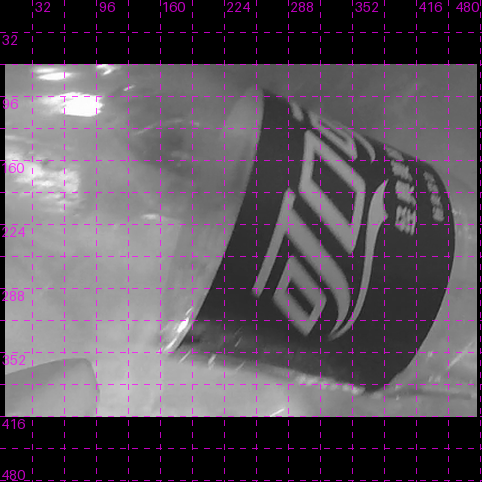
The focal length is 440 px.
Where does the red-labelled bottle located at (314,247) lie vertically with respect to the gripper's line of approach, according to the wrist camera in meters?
up: 0.033
